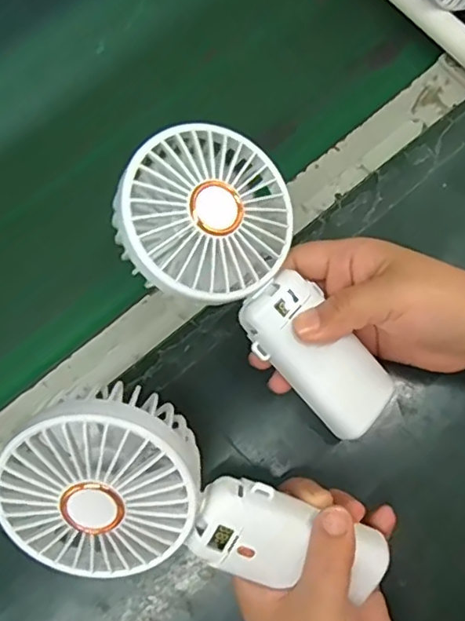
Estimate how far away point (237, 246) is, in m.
0.293
